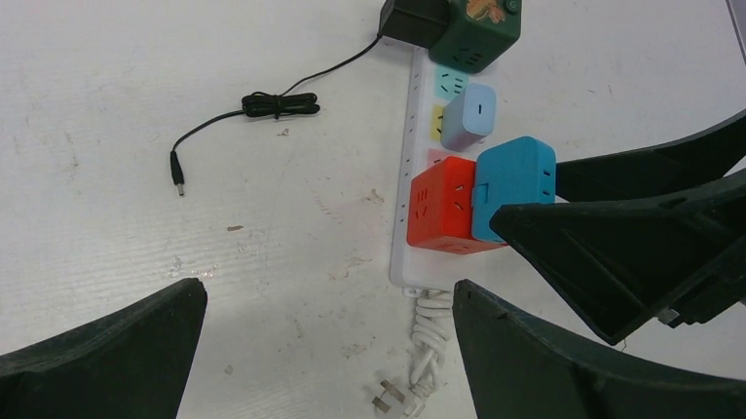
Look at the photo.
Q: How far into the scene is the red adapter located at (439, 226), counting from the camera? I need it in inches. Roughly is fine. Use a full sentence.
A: The range from the camera to the red adapter located at (439, 226) is 12in.
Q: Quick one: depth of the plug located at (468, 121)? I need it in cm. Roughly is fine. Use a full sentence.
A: The depth of the plug located at (468, 121) is 33cm.
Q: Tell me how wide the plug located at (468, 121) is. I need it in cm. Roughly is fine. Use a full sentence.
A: The width across the plug located at (468, 121) works out to 4cm.
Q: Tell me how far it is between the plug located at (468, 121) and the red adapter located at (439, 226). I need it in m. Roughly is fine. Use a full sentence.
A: The straight-line distance between the plug located at (468, 121) and the red adapter located at (439, 226) is 0.09m.
